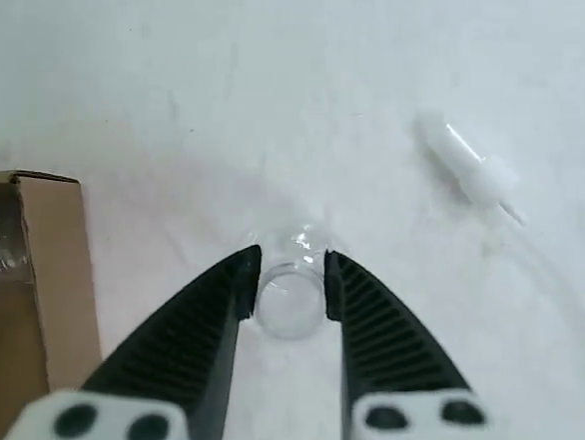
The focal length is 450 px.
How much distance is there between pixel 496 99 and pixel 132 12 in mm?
202

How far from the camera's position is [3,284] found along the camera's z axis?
0.784 ft

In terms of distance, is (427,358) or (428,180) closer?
(427,358)

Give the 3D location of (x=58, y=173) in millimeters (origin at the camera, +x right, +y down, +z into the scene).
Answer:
(-125, -25, 243)

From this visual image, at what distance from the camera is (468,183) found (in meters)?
0.237

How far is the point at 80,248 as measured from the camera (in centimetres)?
22.6

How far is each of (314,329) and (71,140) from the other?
0.164 meters

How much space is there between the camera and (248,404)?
239 millimetres

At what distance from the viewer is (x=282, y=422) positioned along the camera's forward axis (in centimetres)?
23.9

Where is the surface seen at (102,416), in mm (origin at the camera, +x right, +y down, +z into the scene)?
(-31, 32, 75)

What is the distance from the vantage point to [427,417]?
7.5 cm

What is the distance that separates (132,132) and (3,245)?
0.087 metres

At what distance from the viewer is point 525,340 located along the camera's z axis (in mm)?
236

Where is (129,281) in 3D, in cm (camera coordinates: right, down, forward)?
(-8.6, 3.2, 24.0)

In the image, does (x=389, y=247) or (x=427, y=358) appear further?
(x=389, y=247)

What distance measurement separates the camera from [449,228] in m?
0.238

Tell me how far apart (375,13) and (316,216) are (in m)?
0.114

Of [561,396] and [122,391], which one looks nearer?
[122,391]

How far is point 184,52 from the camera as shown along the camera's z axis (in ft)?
0.801

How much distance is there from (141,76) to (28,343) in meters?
0.152

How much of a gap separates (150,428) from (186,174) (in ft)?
0.591
